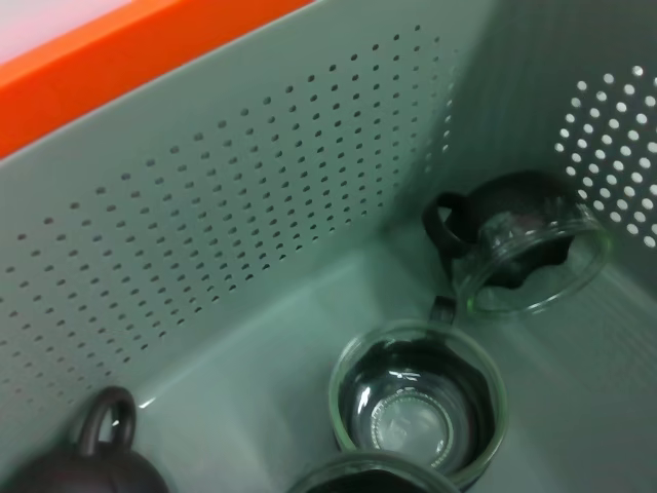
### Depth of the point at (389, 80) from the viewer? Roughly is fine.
Approximately 0.27 metres.

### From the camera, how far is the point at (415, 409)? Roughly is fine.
Somewhere near 0.30 metres.

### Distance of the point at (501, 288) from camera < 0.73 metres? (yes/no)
Yes

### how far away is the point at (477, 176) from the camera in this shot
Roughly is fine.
The point at (477, 176) sits about 0.35 metres away.

